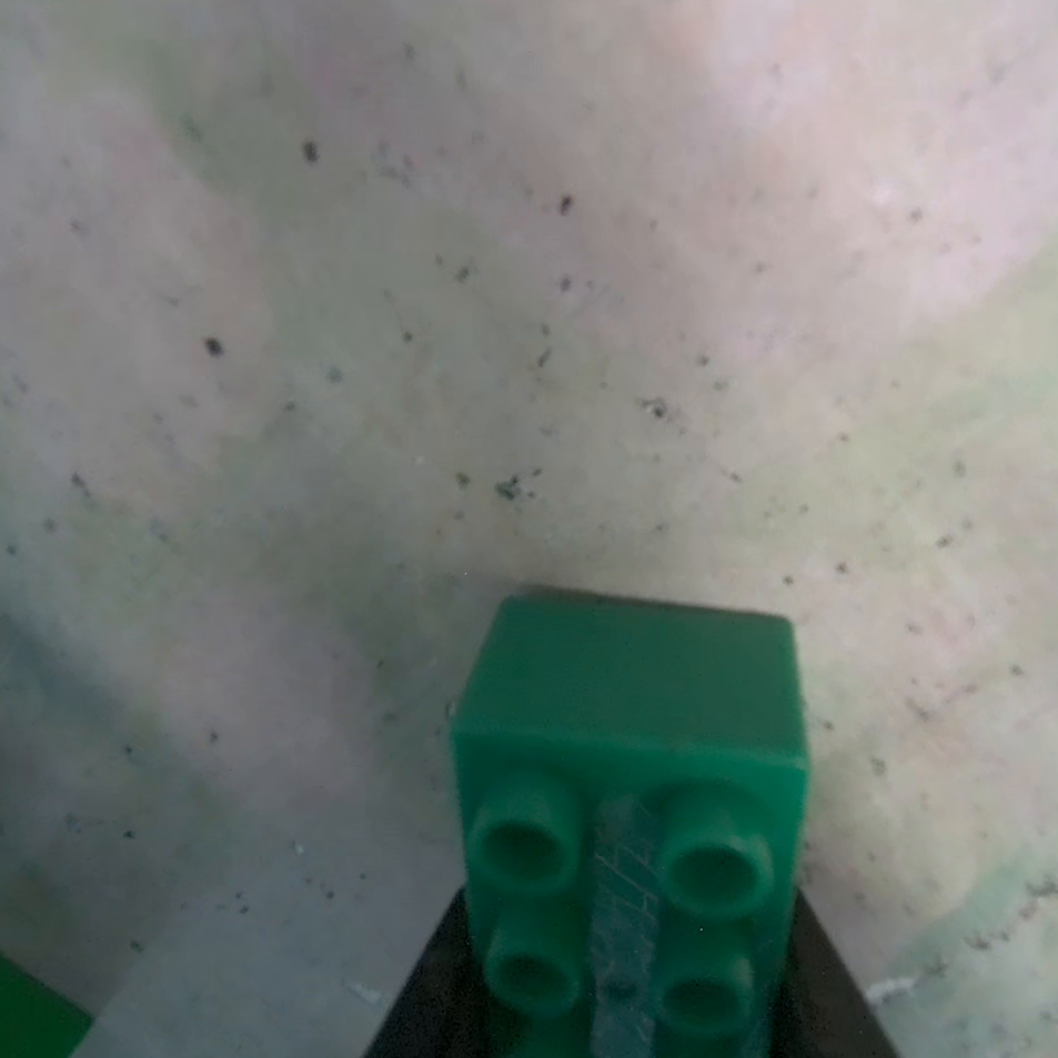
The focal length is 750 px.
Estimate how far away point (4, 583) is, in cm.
9.6
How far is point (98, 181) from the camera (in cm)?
7.1
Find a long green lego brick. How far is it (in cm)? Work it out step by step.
Pixel: (631, 714)
Edges: (464, 840), (799, 840)
Apparent size = 799 − 464 = 335 px
Real size ≈ 3.0 cm
Distance = focal length × real size ÷ apparent size = 750 × 3.0 ÷ 335 = 6.7 cm
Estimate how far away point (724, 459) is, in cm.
7.1
